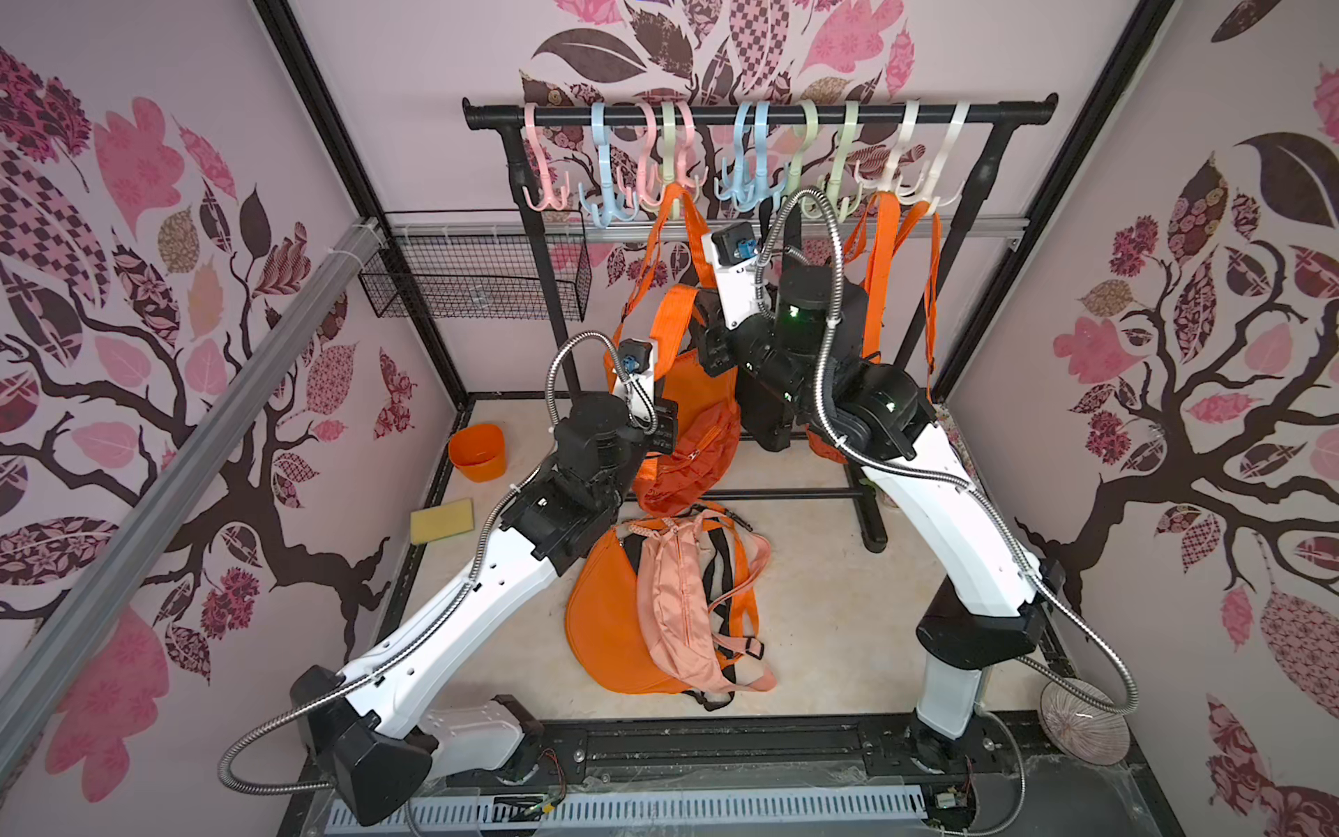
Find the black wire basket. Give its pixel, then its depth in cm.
(544, 276), 71.6 cm
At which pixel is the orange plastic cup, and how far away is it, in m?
(472, 447), 1.126 m
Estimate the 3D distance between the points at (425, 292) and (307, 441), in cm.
43.2
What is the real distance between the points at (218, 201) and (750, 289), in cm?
66.5
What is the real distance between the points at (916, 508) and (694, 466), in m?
0.468
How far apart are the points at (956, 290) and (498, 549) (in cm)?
108.0
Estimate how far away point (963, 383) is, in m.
1.204
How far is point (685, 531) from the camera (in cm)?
92.1
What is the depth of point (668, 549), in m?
0.896
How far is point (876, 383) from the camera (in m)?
0.440
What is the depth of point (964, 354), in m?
1.157
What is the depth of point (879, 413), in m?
0.415
